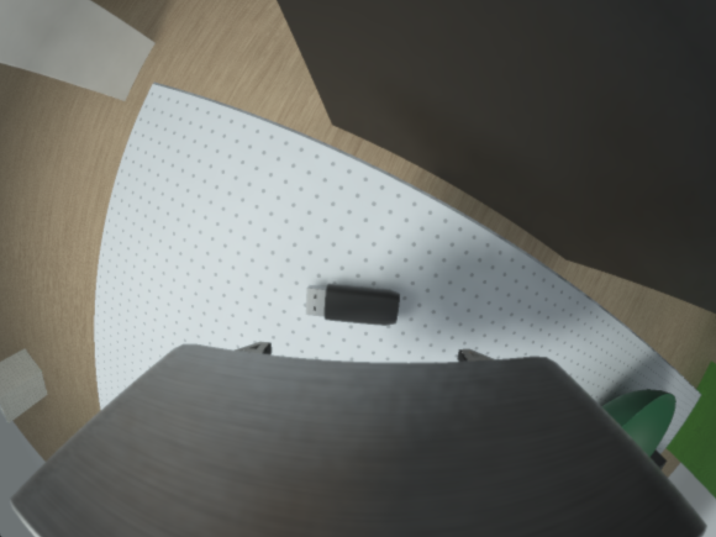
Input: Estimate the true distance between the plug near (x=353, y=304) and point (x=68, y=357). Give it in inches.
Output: About 74.3 inches.
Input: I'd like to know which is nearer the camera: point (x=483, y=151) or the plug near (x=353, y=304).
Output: The plug near (x=353, y=304), by the look of it.
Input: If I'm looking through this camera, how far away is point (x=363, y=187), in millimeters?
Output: I'd say 146 millimeters.
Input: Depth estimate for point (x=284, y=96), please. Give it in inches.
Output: Around 27.2 inches.
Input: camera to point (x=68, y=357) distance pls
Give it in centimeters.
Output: Looks like 95.1 centimeters.
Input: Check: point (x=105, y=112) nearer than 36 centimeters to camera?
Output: no
